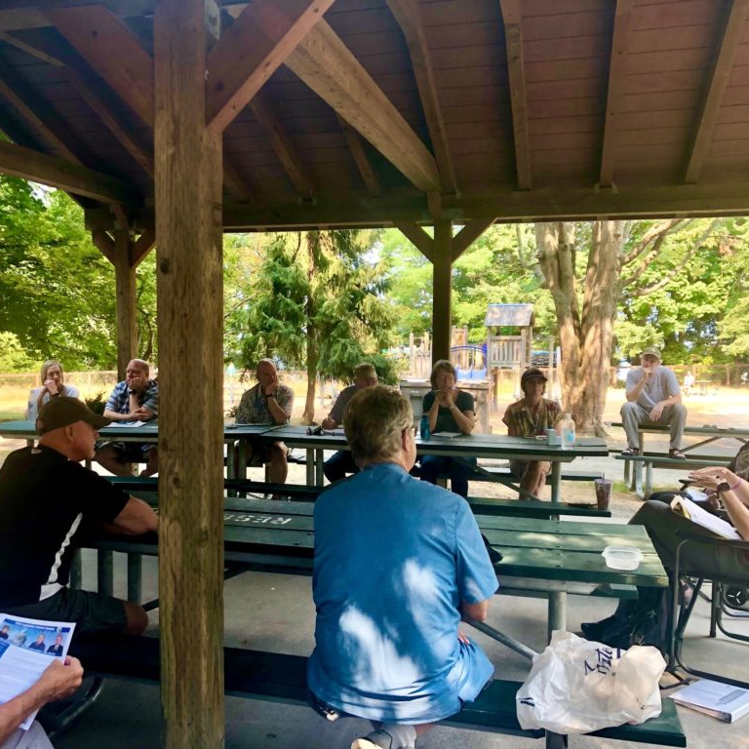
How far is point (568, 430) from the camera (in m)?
5.008
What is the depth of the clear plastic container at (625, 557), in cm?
250.8
